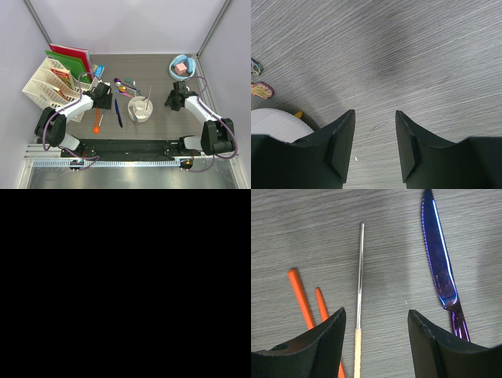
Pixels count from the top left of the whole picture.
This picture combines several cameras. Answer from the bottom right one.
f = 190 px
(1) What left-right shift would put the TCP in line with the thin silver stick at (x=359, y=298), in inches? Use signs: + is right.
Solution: -0.8
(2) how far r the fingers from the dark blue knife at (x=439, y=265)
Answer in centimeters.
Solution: 7.4
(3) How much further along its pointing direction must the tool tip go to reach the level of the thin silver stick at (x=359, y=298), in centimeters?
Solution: 3.0
